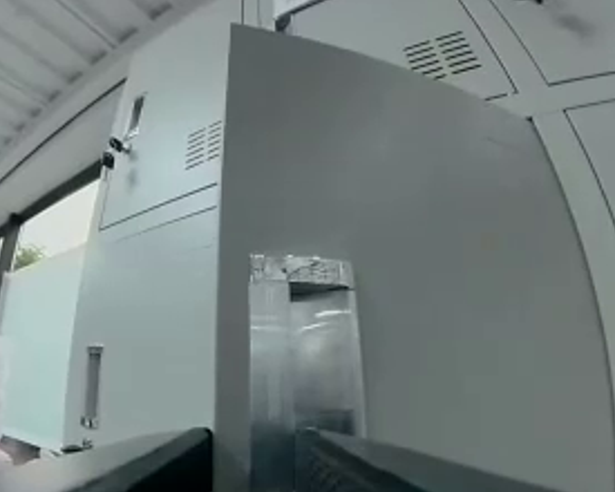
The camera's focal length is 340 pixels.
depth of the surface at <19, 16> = 120.1 centimetres
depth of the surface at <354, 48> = 37.4 centimetres
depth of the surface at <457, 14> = 33.4 centimetres
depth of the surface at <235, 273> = 12.2 centimetres
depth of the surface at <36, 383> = 154.0 centimetres
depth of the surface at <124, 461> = 6.6 centimetres
